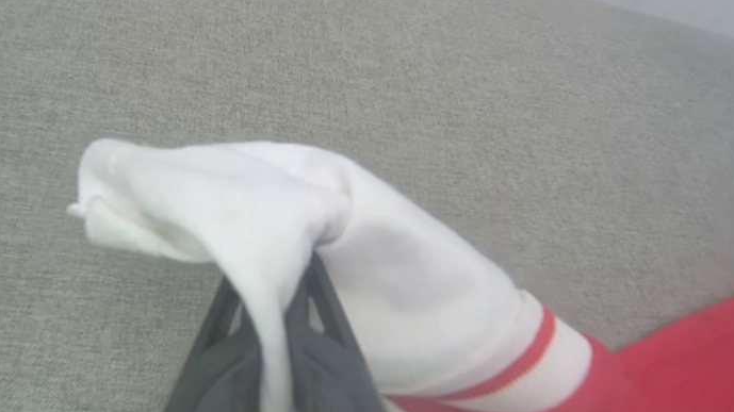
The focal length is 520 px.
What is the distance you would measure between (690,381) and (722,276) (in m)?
0.068

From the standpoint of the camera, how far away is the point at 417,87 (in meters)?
0.265

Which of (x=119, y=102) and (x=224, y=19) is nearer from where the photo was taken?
(x=119, y=102)

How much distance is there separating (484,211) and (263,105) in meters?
0.104

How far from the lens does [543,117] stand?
281 millimetres

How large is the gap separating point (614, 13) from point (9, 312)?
1.417ft

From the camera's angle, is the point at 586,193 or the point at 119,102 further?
the point at 586,193

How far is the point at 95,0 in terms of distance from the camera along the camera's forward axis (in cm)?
23.6

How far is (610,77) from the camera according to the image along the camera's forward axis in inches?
13.12

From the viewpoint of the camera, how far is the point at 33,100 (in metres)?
0.188

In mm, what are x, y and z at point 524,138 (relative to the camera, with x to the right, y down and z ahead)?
(75, -33, 265)

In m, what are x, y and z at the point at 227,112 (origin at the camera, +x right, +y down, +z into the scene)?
(-0.059, -0.040, 0.215)

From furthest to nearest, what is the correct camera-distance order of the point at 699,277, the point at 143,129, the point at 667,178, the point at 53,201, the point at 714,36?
1. the point at 714,36
2. the point at 667,178
3. the point at 699,277
4. the point at 143,129
5. the point at 53,201

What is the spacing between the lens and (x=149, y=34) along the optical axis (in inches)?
9.09

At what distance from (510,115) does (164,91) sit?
0.167 m

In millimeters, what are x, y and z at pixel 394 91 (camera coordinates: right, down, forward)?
(13, -55, 257)

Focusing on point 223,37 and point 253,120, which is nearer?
point 253,120

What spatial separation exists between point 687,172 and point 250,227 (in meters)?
0.280

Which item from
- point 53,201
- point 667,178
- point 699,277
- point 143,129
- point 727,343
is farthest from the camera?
point 667,178

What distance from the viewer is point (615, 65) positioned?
0.347m

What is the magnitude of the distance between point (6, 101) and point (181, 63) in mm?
72

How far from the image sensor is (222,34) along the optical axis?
0.246m

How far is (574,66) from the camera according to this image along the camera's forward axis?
328mm
